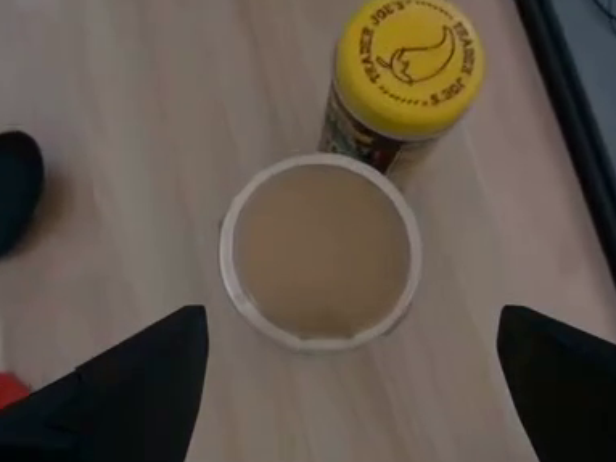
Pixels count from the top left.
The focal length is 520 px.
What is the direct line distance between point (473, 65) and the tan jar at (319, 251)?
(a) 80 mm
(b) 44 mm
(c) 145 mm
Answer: a
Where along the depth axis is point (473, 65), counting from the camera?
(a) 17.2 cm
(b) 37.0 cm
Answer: a
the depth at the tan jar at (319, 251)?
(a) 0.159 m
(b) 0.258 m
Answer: a
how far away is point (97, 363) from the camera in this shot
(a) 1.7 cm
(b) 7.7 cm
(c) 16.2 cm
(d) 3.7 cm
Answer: b
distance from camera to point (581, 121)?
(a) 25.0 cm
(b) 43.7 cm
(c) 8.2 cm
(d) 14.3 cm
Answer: b
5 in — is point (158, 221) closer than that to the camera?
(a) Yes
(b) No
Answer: b
